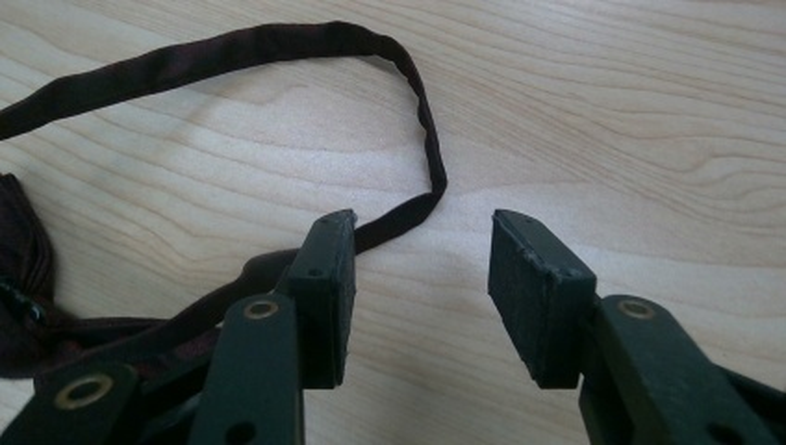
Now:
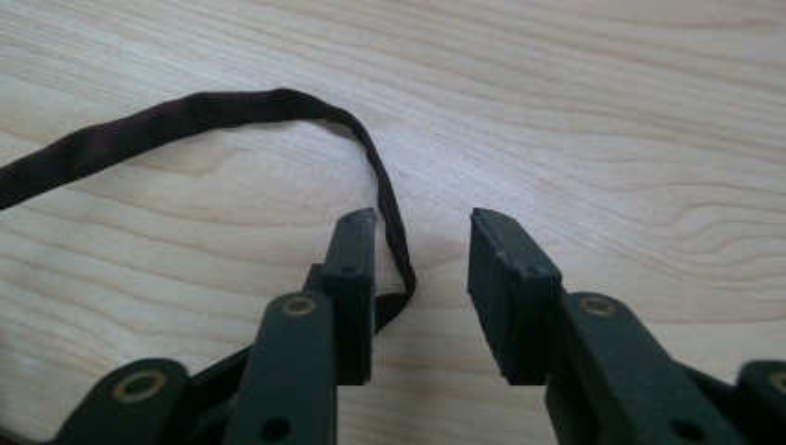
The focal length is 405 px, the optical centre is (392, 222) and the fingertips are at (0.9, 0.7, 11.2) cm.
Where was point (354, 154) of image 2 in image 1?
[399, 92]
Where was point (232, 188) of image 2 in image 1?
[289, 117]
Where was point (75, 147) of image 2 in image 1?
[162, 60]
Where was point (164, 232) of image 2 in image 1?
[225, 150]
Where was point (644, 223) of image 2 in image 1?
[665, 168]
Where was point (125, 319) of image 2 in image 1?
[182, 223]
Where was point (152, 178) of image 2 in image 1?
[220, 105]
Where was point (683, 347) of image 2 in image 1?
[707, 286]
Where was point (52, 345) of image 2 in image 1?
[118, 241]
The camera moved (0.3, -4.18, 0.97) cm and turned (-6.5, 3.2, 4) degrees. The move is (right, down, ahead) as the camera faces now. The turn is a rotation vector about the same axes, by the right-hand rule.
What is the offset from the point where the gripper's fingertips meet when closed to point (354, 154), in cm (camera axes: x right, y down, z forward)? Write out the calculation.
In image 1: (399, 92)
Lens distortion: small
Without the rotation = (399, 92) rotated by (6.5, -3.2, -4) degrees = (365, 40)
Parallax in y = 40 - 154 = -114 px
Pixels from centre = 40 - 222 = -182 px
Depth = (focal length * move down - pixels from centre * move ahead) / parallax = (405 * (-4.18) - (-182) * 0.97) / (-114) = (-1692.9 - (-176.54)) / (-114) = -1516.36 / (-114) = 13.3 cm
Right of the camera = (x - centre x) * depth / focal length = (354 - 392) * 13.3 / 405 = -1.2 cm
Down from the camera = (y - centre y) * depth / focal length = (154 - 222) * 13.3 / 405 = -2.2 cm
From the fingertips = (right, down, depth) - fingertips = (-1.2, -2.2, 13.3) - (0.9, 0.7, 11.2) = (-2.1, -2.9, 2.1) cm
If I closed now, would that point be between the fingertips? no
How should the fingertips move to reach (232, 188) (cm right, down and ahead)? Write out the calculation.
In image 1: (289, 117)
Lens distortion: small
Without the rotation = (289, 117) rotated by (6.5, -3.2, -4) degrees = (251, 73)
Parallax in y = 73 - 188 = -115 px
Pixels from centre = 73 - 222 = -149 px
Depth = (focal length * move down - pixels from centre * move ahead) / parallax = (405 * (-4.18) - (-149) * 0.97) / (-115) = (-1692.9 - (-144.53)) / (-115) = -1548.37 / (-115) = 13.5 cm
Right of the camera = (x - centre x) * depth / focal length = (232 - 392) * 13.5 / 405 = -5.3 cm
Down from the camera = (y - centre y) * depth / focal length = (188 - 222) * 13.5 / 405 = -1.1 cm
From the fingertips = (right, down, depth) - fingertips = (-5.3, -1.1, 13.5) - (0.9, 0.7, 11.2) = (-6.2, -1.8, 2.3) cm
If I closed now, would that point be between the fingertips? no
